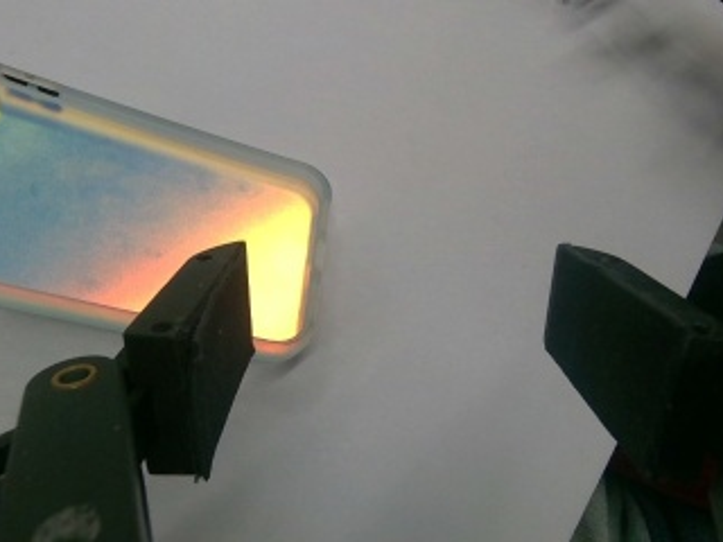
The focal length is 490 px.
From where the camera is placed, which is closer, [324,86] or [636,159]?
[324,86]

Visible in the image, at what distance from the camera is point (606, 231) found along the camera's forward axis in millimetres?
245

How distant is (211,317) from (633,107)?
1.077 feet

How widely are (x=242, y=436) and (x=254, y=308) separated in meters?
0.04

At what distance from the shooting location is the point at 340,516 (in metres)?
0.14

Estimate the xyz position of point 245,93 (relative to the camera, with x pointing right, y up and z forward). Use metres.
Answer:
(-0.047, 0.072, 0.198)

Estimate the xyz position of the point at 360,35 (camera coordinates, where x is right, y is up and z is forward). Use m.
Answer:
(-0.001, 0.118, 0.244)

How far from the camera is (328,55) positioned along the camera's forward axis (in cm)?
22.8

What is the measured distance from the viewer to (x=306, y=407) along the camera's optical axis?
0.489ft

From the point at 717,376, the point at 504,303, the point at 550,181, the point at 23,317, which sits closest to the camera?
the point at 717,376

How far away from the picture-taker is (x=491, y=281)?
0.20 metres

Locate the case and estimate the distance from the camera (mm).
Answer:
(98, 213), 152 mm

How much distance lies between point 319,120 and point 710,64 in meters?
0.36

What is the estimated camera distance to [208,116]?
18.6 cm

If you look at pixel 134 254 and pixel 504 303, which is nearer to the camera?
pixel 134 254

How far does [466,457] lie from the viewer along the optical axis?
0.530 ft

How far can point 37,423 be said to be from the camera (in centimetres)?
5.8

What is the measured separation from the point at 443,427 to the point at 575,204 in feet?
0.47
